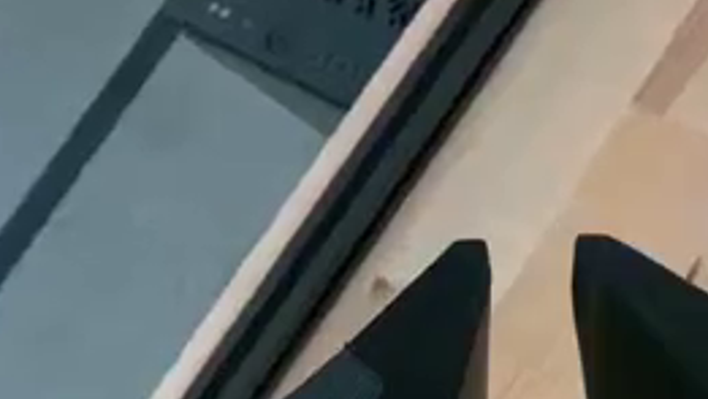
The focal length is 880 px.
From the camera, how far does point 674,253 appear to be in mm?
283

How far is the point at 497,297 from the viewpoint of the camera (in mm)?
306

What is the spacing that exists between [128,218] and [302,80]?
0.881 m

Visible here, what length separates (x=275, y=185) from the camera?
4.409 ft

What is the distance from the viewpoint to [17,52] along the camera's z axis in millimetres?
1665

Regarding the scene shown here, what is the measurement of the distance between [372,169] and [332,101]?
0.295 meters

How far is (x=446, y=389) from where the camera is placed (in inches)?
2.67

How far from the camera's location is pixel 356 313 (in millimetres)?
328

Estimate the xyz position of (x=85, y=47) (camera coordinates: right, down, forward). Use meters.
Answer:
(-0.468, -0.271, 1.594)

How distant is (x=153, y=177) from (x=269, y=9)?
83.2 centimetres

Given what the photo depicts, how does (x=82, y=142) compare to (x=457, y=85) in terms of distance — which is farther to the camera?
(x=82, y=142)

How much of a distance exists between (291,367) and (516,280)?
3.54 inches

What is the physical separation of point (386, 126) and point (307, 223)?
4.6 centimetres

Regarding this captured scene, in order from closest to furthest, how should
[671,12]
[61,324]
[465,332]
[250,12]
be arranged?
[465,332]
[671,12]
[250,12]
[61,324]

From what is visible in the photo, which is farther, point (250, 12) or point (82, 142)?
point (82, 142)

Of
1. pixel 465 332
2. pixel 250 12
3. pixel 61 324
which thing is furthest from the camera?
pixel 61 324

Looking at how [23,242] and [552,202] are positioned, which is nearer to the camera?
[552,202]

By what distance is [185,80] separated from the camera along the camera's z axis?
1.475 metres

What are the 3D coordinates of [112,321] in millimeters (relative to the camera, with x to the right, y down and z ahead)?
(-362, 183, 1407)

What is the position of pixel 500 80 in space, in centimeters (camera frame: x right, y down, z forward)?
(5.6, -4.5, 32.7)

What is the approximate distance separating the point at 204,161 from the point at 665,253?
1179mm

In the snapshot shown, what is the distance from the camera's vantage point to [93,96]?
1.555 m

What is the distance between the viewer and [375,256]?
1.085 feet
